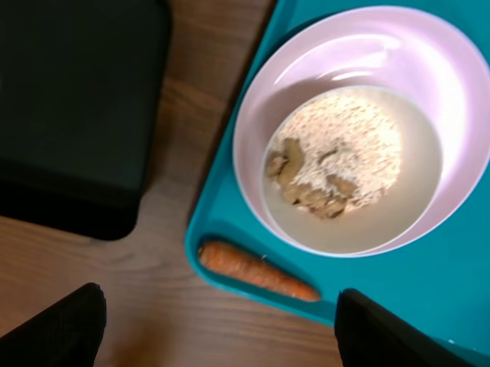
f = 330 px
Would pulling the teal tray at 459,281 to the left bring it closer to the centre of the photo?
Yes.
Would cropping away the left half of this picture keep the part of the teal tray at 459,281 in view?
Yes.
